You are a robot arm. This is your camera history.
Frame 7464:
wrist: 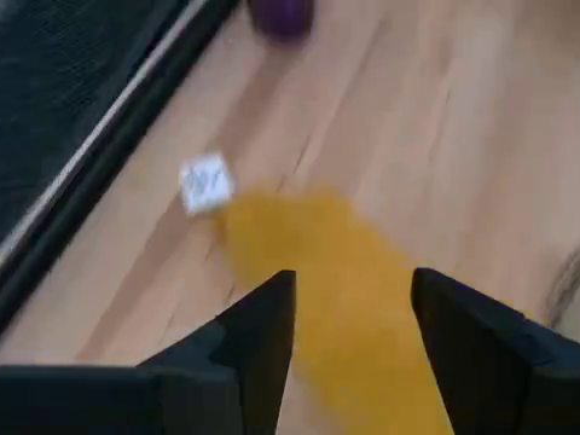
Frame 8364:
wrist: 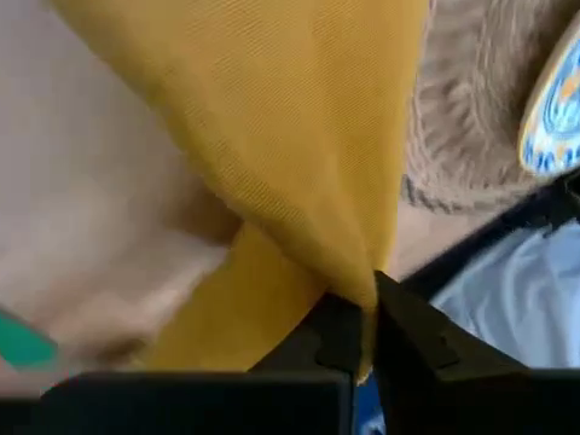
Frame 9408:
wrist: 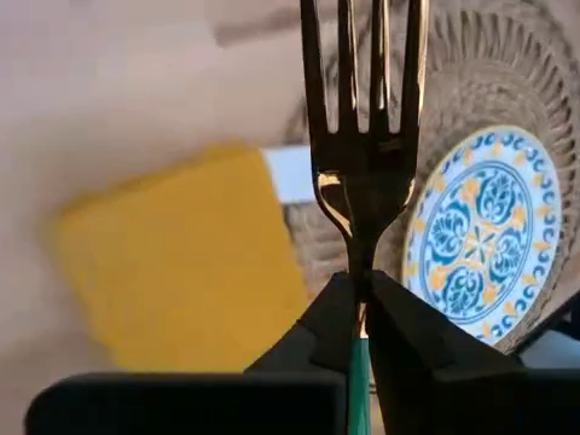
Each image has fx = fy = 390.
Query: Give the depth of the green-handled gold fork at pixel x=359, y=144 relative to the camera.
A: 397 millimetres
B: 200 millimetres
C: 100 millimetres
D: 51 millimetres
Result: C
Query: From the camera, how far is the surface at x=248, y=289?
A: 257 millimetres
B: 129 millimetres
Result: A
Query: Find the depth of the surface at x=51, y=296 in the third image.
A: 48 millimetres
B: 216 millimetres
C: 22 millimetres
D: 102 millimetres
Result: B
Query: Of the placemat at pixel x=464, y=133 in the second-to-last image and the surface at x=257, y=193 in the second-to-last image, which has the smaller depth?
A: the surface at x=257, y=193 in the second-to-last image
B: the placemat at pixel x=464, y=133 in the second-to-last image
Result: A
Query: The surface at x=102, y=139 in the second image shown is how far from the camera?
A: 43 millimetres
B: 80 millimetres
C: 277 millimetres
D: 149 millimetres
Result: D
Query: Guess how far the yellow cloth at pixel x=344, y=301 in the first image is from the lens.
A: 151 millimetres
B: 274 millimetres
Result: B
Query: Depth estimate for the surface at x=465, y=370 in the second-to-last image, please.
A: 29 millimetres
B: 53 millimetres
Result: B
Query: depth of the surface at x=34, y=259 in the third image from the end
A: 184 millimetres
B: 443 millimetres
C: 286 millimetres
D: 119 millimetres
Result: C
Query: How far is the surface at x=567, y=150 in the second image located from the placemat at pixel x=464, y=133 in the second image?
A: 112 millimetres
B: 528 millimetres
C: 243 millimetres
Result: A
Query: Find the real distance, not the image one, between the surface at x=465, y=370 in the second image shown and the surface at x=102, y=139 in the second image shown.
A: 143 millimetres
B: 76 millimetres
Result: A
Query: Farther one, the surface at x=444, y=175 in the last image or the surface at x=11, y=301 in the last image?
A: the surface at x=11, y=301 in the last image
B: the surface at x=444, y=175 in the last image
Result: B
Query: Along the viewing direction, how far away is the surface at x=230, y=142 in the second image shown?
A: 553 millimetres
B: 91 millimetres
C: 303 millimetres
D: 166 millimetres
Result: B
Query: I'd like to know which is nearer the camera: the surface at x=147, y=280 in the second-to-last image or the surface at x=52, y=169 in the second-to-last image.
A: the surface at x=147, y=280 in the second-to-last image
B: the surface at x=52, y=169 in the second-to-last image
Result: B
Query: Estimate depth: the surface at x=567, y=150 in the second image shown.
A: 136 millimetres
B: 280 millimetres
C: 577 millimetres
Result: B
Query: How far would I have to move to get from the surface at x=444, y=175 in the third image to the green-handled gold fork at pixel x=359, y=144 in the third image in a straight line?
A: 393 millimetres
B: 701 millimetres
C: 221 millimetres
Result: C
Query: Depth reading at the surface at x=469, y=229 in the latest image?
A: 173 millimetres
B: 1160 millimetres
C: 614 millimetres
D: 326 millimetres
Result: D
